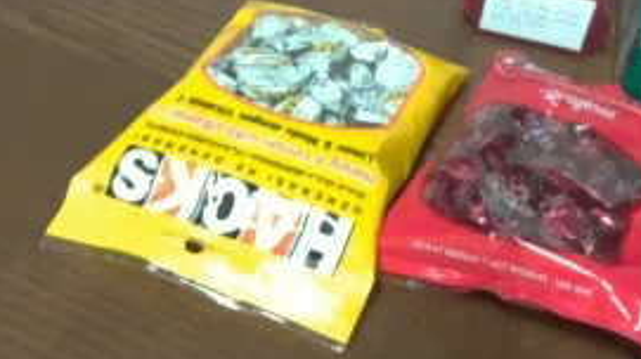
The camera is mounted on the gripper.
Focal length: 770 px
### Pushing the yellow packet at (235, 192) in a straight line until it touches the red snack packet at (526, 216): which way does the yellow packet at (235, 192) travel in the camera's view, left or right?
right

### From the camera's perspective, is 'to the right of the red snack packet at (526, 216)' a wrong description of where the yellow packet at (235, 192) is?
yes

